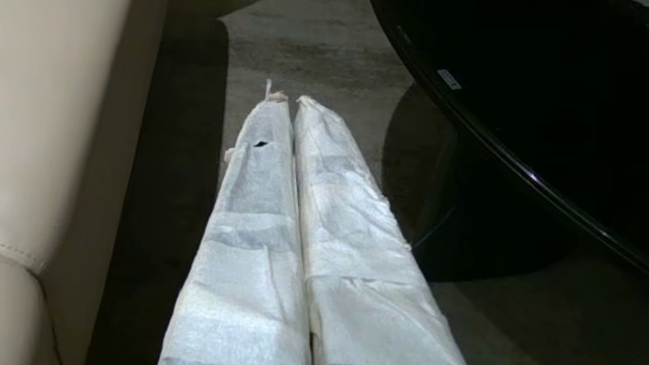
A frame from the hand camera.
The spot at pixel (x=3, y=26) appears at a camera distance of 0.452 m.
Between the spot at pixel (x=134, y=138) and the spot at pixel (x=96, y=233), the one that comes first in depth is the spot at pixel (x=96, y=233).
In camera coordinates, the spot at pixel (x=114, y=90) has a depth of 0.504 m.
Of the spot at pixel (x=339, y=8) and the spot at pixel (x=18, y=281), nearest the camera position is the spot at pixel (x=18, y=281).
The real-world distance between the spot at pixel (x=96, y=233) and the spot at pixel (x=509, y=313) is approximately 0.625 m.
